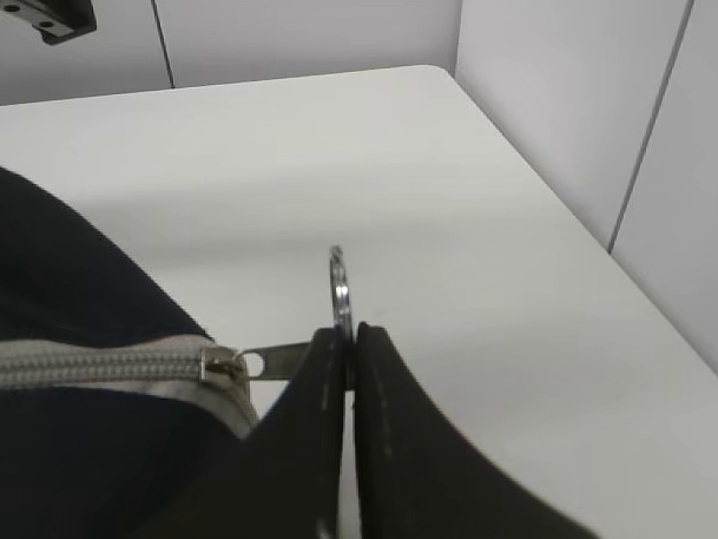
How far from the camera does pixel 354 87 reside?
75.1cm

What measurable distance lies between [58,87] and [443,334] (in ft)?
2.09

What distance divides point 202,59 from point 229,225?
366 millimetres

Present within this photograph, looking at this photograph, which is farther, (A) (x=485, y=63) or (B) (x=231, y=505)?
(A) (x=485, y=63)

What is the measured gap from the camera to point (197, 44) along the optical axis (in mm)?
745

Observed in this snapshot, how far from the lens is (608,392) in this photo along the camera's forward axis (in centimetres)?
35.7

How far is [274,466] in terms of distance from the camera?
0.07 m

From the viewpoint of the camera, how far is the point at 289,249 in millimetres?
474

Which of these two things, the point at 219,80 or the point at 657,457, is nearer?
the point at 657,457

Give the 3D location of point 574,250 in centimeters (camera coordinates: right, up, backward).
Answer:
(17.4, 1.5, -47.0)

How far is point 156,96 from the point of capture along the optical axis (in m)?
0.73

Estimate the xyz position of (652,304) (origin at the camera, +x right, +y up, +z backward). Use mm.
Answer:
(210, -25, -419)

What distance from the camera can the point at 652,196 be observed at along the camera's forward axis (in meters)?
0.43

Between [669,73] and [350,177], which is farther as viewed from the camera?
[350,177]

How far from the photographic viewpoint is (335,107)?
2.296 feet

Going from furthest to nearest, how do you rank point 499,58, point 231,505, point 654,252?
point 499,58
point 654,252
point 231,505

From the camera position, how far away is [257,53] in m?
0.77

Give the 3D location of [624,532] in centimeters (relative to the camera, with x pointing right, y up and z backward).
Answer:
(12.9, -12.7, -28.9)

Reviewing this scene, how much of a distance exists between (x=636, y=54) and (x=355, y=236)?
25.3 centimetres

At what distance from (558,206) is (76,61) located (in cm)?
61.9

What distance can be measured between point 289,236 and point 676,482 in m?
0.32

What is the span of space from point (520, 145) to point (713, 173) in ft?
0.89

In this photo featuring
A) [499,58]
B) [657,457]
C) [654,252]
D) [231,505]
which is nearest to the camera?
[231,505]
